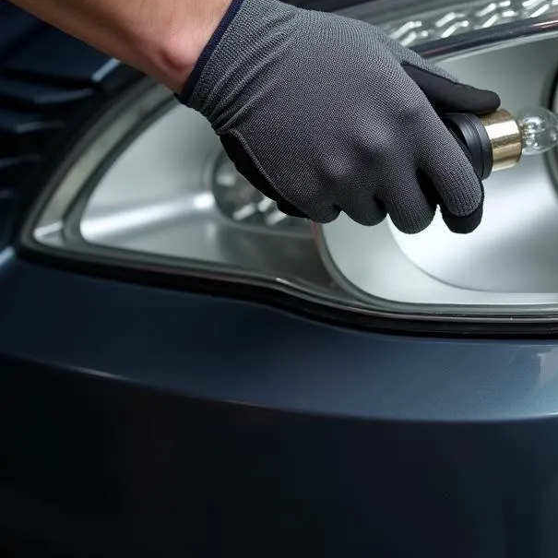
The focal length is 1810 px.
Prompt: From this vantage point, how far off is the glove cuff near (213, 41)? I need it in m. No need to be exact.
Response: 0.93 metres

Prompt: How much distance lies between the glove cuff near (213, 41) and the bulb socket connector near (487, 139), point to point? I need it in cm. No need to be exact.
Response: 15 centimetres

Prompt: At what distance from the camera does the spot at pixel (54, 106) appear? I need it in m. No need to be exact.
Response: 1.09 metres

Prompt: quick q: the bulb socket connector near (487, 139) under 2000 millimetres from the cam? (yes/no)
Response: yes

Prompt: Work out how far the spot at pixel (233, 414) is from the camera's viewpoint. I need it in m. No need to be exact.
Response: 0.93 metres

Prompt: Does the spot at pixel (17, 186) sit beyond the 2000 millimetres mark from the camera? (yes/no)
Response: no

